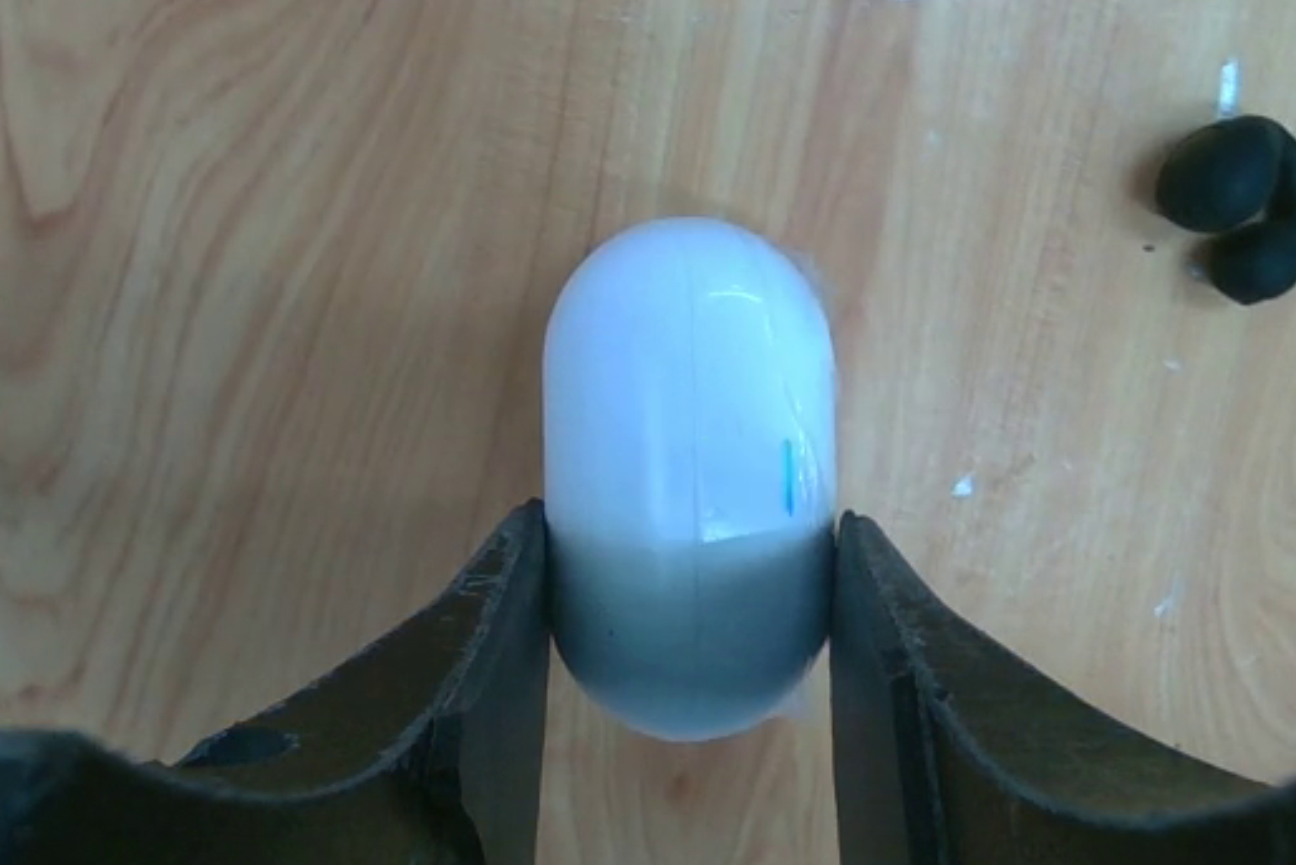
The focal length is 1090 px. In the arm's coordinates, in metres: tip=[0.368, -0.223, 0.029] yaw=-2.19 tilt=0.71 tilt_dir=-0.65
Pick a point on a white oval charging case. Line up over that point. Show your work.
White oval charging case: at (689, 435)
Going straight down, the gripper lands at: (697, 534)
Offset right in the picture ≈ -0.001 m
Offset up in the picture ≈ 0.017 m
Picture right, in the arm's axes = (cos(yaw), sin(yaw)) = (cos(-2.19), sin(-2.19)) = (-0.580, -0.814)
Picture up, in the arm's axes = (-sin(yaw), cos(yaw)) = (0.814, -0.580)
Move = offset right × picture right + offset up × picture up = -0.001 × (-0.580, -0.814) + 0.017 × (0.814, -0.580) = (0.014, -0.009) m
New position = tip + move = (0.368, -0.223) + (0.014, -0.009) = (0.382, -0.232) m
Distance to move = √(0.014² + (-0.009)²) = 0.017 m
Lined up to begin with (within 0.02 m)? 0.017 < 0.02, so yes
